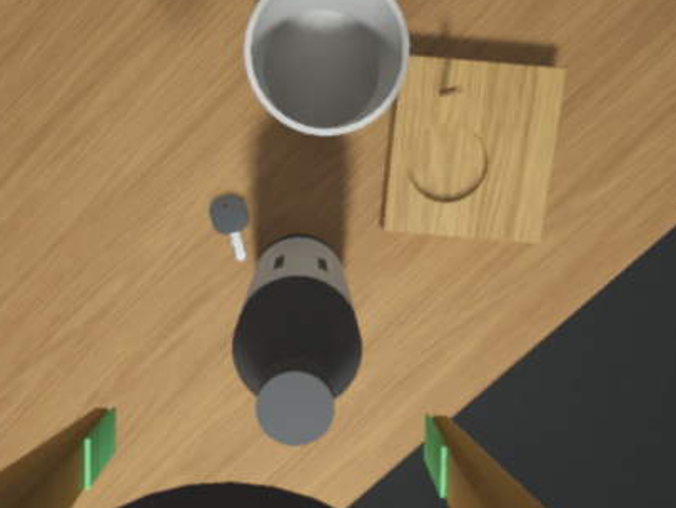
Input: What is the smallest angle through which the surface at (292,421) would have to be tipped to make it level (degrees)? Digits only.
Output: 0
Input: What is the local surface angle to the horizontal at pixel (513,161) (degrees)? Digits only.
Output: 0
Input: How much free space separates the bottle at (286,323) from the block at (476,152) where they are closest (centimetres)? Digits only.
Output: 3.6
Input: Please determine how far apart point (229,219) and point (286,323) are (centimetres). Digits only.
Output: 15.0
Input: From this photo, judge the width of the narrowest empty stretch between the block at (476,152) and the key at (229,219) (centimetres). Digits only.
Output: 9.1
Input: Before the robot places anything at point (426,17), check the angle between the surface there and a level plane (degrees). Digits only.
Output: 0
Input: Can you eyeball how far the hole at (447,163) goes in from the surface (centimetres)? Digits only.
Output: 0.6
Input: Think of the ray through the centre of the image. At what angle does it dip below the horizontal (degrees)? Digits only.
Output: 76
